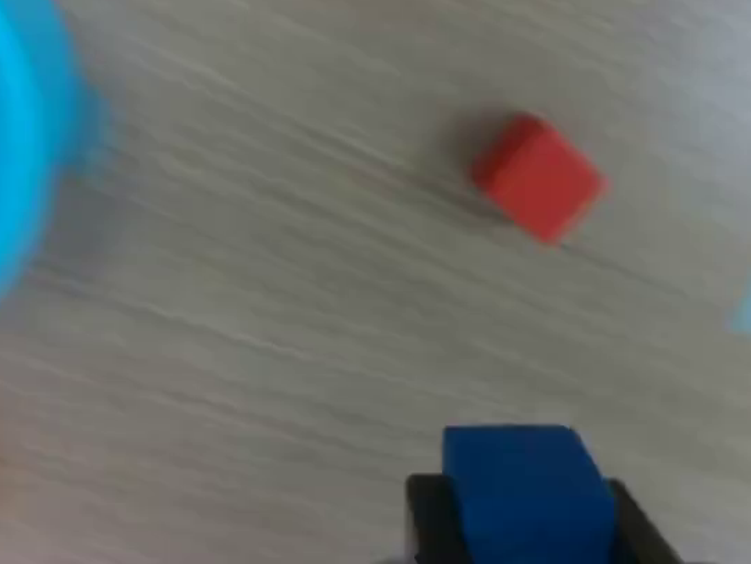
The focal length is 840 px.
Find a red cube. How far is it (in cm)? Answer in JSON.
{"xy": [534, 175], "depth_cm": 23.2}
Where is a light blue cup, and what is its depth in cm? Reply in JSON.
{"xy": [10, 128], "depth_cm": 17.2}
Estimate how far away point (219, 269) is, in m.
0.26
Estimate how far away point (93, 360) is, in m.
0.27
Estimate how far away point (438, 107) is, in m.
0.25
